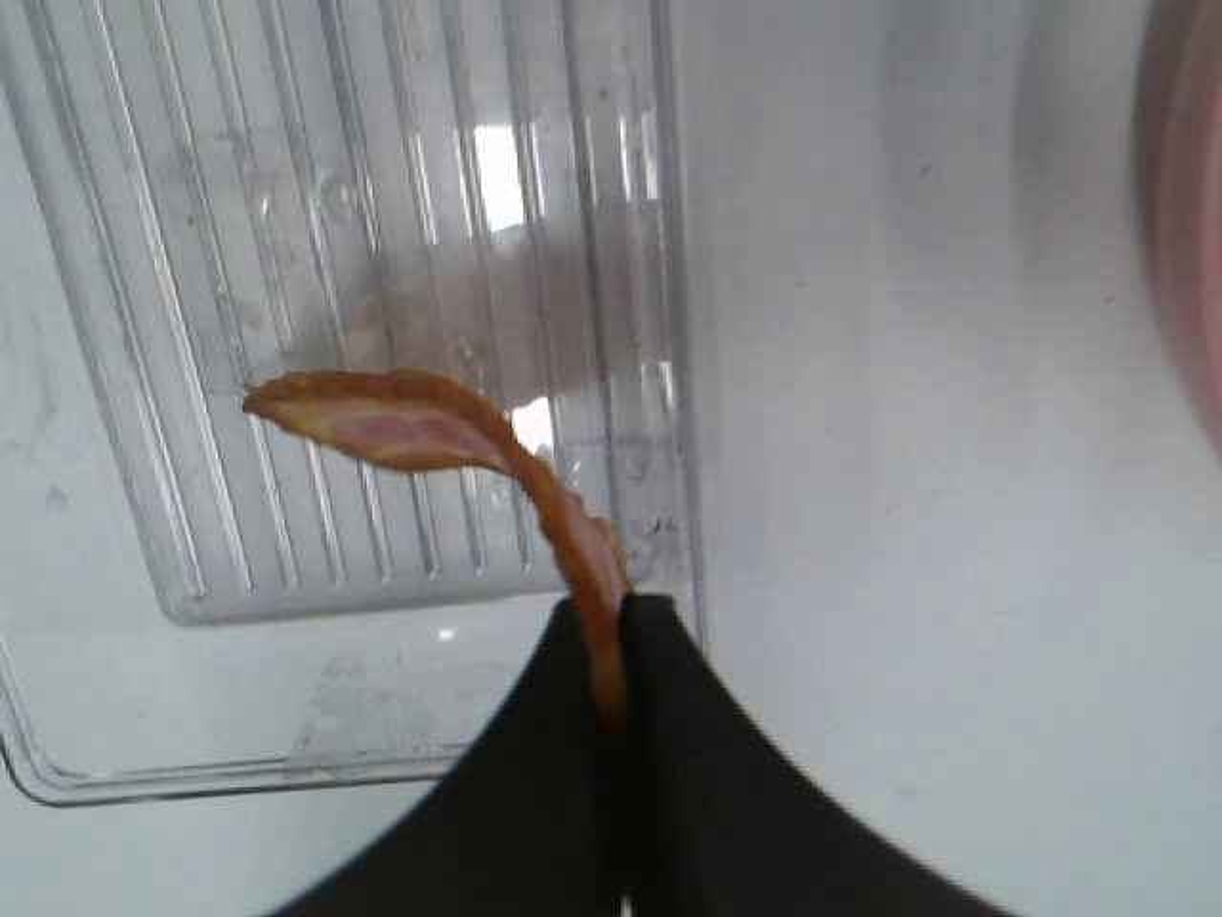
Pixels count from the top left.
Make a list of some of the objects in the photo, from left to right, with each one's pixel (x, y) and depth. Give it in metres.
1. clear plastic tray: [209, 201]; 0.191 m
2. pink plate: [1188, 207]; 0.169 m

